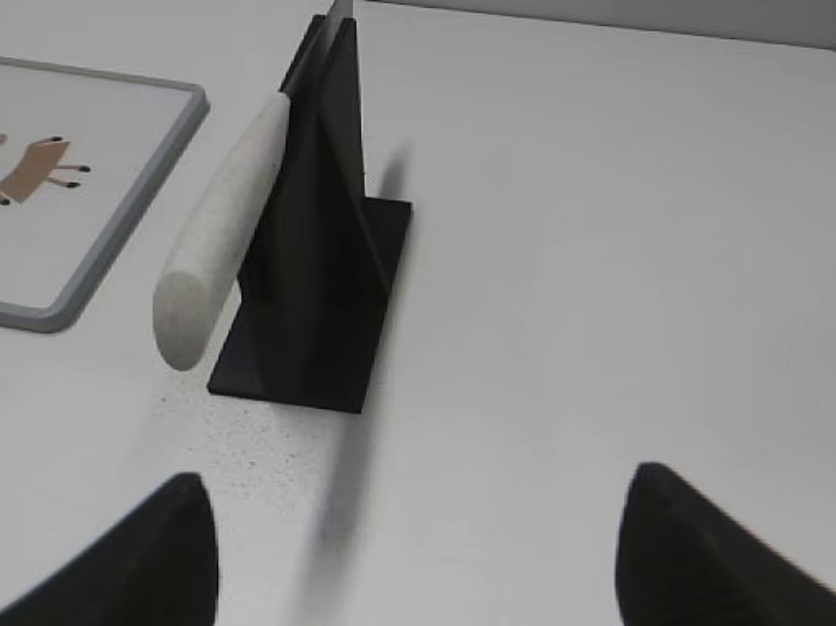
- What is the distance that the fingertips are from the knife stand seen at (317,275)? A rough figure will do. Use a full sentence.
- From the end effector fingertips to the knife stand it is 279 mm.
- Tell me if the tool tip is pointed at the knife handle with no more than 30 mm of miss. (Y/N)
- N
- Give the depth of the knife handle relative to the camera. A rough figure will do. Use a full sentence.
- The estimated depth of the knife handle from the camera is 247 mm.
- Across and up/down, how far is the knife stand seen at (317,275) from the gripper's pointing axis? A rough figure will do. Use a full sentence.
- To line the gripper up with the knife stand seen at (317,275) in its own frame, it should move 46 mm left and 48 mm down.
